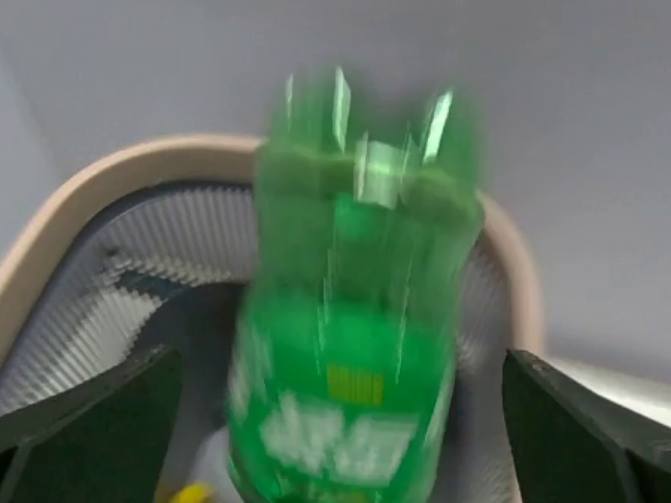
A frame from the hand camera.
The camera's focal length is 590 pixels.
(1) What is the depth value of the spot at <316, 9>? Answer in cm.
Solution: 41.7 centimeters
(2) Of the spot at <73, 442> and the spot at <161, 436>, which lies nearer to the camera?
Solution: the spot at <73, 442>
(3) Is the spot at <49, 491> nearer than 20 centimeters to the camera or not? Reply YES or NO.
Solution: YES
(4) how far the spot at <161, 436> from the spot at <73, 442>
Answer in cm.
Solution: 4.2 centimeters
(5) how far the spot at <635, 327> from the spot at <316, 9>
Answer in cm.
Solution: 40.4 centimeters
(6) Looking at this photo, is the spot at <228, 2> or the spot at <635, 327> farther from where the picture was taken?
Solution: the spot at <635, 327>
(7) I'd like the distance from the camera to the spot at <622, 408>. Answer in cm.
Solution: 9.7 centimeters
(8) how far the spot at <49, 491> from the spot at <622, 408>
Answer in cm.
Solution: 9.5 centimeters
